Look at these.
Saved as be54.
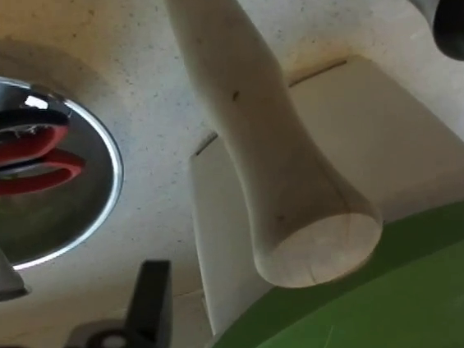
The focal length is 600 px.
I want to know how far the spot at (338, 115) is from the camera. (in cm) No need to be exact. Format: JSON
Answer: {"estimate_cm": 48}
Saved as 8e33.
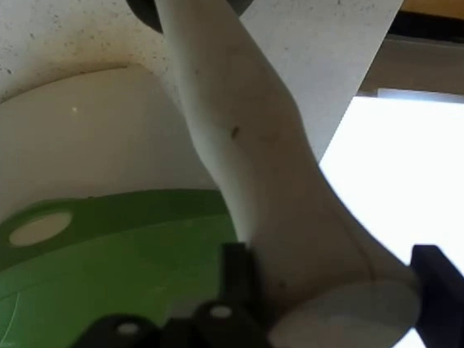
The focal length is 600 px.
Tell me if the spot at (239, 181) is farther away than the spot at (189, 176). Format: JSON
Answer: {"estimate": false}
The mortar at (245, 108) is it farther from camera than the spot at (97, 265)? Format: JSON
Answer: {"estimate": false}
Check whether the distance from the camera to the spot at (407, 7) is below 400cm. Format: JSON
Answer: {"estimate": true}
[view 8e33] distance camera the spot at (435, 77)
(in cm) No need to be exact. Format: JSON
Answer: {"estimate_cm": 177}
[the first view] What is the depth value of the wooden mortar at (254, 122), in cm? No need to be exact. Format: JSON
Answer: {"estimate_cm": 23}
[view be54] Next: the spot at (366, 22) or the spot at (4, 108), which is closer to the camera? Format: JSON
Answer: {"estimate": "spot at (4, 108)"}
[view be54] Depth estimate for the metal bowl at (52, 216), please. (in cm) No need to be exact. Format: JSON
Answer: {"estimate_cm": 48}
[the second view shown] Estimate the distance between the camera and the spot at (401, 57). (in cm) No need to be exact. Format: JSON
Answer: {"estimate_cm": 179}
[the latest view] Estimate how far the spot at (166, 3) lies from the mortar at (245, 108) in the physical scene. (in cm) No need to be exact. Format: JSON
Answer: {"estimate_cm": 9}
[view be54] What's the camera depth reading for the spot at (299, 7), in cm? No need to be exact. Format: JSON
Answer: {"estimate_cm": 48}
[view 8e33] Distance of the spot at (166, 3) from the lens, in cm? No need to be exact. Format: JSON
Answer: {"estimate_cm": 26}
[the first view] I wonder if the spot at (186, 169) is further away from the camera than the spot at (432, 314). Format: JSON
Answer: {"estimate": true}
